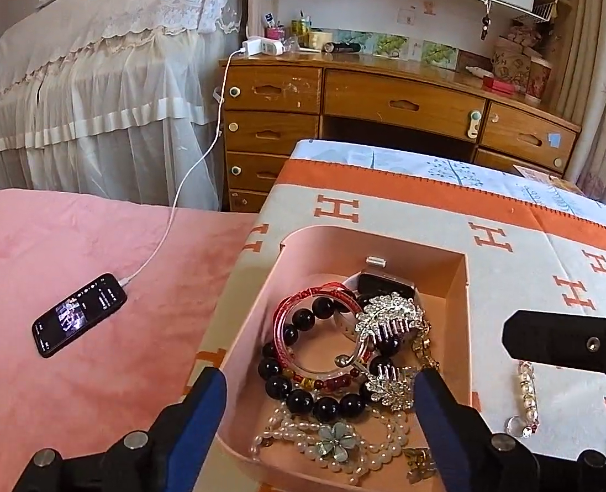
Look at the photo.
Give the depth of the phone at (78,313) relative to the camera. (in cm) That's 40.4 cm.
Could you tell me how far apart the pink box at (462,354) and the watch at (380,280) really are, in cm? I get 8.6 cm.
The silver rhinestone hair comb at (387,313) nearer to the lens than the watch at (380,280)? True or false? true
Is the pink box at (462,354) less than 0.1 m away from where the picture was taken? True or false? false
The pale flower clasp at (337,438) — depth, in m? Estimated at 0.151 m.
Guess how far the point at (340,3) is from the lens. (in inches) About 46.9 in from the camera.
